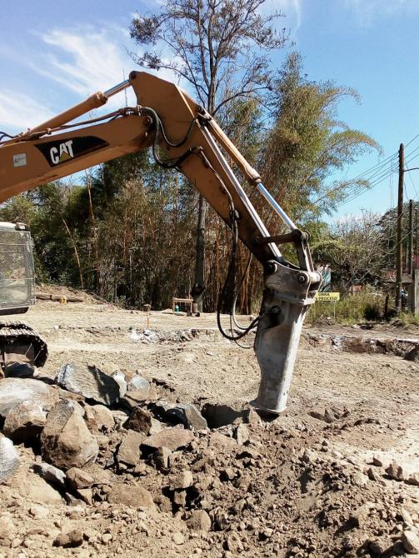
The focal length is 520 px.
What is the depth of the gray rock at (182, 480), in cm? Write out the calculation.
Opposite edges: (170, 483), (193, 483)
Physical span ≈ 15.2 cm
Span in pixels = 193 - 170 = 23 px
Distance = focal length × physical span / span in pixels = 520 × 15.2 / 23 = 343.7 cm
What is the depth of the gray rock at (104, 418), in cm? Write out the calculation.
Opposite edges: (98, 404), (108, 432)
Physical span ≈ 24.9 cm
Span in pixels = √((108 - 98)² + (432 - 404)²) = 30 px
Distance = focal length × physical span / span in pixels = 520 × 24.9 / 30 = 431.6 cm
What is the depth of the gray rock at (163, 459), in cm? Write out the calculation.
Opposite edges: (162, 446), (162, 471)
Physical span ≈ 17.0 cm
Span in pixels = 471 - 446 = 25 px
Distance = focal length × physical span / span in pixels = 520 × 17.0 / 25 = 353.6 cm
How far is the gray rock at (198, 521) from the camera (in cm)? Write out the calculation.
Opposite edges: (186, 521), (211, 521)
Physical span ≈ 15.3 cm
Span in pixels = 211 - 186 = 25 px
Distance = focal length × physical span / span in pixels = 520 × 15.3 / 25 = 318.2 cm
